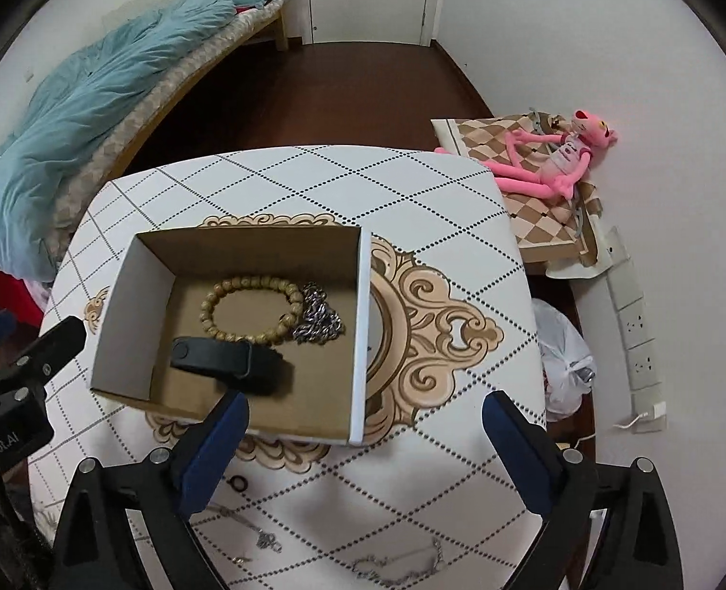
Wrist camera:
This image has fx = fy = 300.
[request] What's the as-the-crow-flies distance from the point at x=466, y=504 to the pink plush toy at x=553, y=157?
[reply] 0.717 m
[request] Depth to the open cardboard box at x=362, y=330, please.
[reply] 0.143 m
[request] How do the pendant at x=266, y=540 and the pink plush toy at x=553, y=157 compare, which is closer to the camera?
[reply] The pendant
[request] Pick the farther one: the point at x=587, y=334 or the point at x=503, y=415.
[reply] The point at x=587, y=334
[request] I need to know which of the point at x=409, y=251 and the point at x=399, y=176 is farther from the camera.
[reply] The point at x=399, y=176
